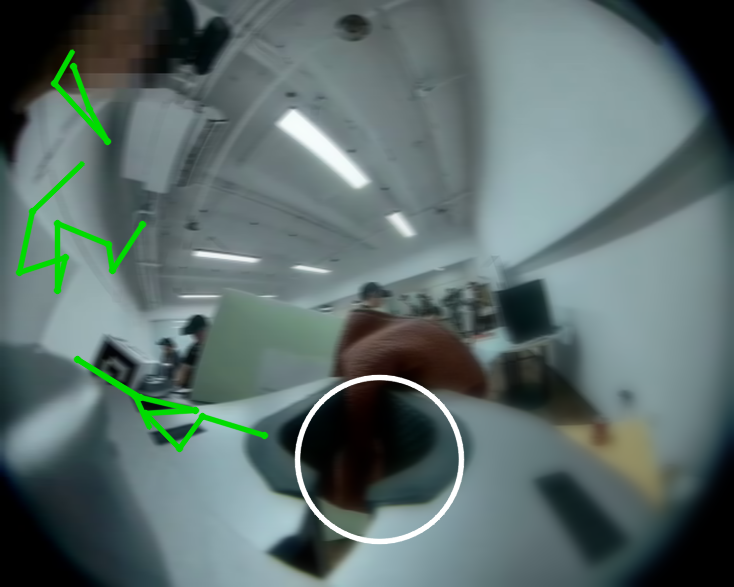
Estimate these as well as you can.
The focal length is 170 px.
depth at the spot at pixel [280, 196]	2.6 meters
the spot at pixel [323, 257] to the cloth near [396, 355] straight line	5.1 meters
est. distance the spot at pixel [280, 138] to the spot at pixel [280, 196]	1.1 meters
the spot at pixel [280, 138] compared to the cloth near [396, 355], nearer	The cloth near [396, 355]
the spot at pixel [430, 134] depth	1.8 meters
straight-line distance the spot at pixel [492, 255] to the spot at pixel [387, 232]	2.5 meters
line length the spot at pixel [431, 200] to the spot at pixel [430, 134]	1.6 meters
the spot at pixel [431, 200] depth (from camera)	3.3 meters
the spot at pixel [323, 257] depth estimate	4.9 meters
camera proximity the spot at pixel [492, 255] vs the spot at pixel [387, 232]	The spot at pixel [492, 255]
